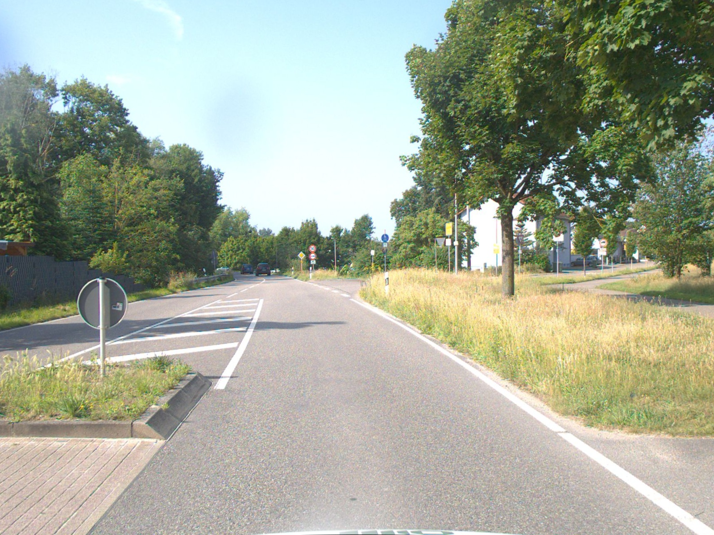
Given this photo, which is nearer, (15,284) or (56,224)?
(15,284)

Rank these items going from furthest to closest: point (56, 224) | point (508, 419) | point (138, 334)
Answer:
1. point (56, 224)
2. point (138, 334)
3. point (508, 419)

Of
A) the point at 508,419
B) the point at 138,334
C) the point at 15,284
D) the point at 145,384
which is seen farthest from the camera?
the point at 15,284

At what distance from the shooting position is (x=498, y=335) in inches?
421

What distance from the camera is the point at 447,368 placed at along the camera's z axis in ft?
31.7

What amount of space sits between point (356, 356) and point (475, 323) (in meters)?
3.48

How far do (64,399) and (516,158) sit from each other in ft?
51.2

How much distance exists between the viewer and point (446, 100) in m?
21.2

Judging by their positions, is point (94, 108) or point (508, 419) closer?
point (508, 419)

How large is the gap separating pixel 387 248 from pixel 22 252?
143 feet

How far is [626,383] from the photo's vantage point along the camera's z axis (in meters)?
7.69

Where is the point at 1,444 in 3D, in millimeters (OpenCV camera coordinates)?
(-2777, 1316, 5639)

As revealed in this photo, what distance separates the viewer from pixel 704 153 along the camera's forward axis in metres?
35.4

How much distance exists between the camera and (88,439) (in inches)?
228

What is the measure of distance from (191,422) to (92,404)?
2.83ft

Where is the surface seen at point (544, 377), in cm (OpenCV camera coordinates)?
(222, 125, 857)

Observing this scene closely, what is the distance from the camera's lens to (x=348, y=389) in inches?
321

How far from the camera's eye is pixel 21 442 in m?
5.65

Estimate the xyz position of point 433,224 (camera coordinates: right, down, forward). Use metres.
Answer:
(6.69, -3.57, 62.49)

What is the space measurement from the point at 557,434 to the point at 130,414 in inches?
143

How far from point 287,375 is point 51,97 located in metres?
58.0

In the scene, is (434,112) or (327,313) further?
(434,112)

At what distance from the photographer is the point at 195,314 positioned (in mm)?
18423
